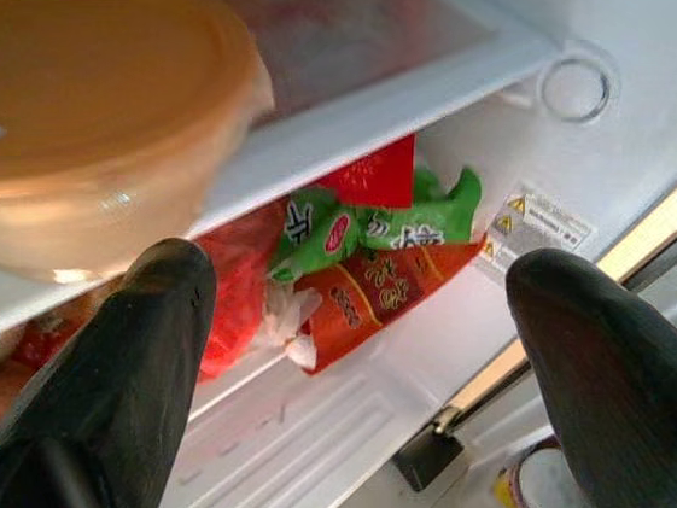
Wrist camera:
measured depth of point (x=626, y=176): 34.6 cm
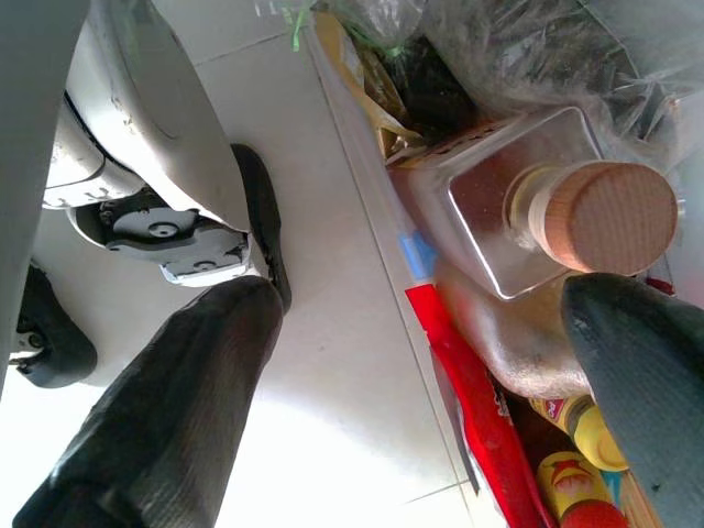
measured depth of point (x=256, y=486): 60.8 cm
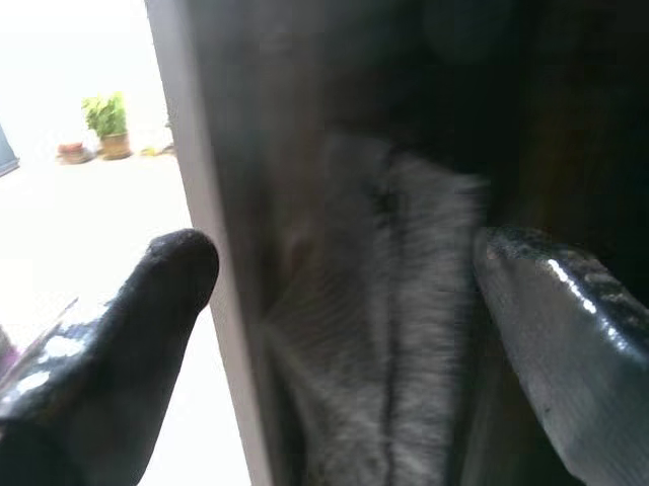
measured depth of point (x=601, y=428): 6.1 cm
